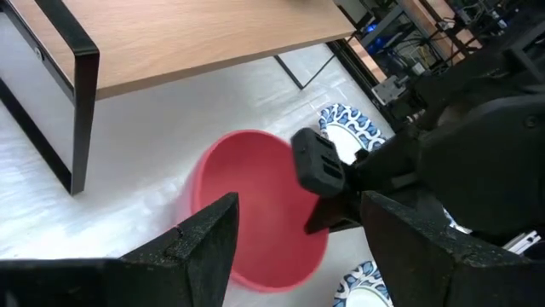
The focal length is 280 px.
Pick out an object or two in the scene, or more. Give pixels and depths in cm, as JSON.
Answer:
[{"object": "bowl", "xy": [255, 212], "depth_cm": 30.9}]

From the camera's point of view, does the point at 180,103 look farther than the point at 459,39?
No

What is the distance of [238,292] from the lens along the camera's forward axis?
0.978 ft

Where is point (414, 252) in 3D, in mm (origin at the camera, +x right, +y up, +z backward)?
(36, -25, -71)

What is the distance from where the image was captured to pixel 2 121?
0.253 metres

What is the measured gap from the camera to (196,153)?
0.350 metres

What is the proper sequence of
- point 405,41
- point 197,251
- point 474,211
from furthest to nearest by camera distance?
1. point 405,41
2. point 474,211
3. point 197,251

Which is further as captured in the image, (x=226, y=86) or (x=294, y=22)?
(x=226, y=86)

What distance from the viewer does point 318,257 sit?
276mm

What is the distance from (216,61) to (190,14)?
5.2 centimetres

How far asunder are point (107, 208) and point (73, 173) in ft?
0.186

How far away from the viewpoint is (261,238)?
295mm

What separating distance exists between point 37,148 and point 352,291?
0.398m

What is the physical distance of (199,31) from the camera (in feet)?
0.762

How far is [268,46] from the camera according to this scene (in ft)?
0.915

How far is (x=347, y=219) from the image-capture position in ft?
0.880

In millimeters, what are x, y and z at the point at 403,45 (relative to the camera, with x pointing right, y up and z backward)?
(1327, 1151, -2836)
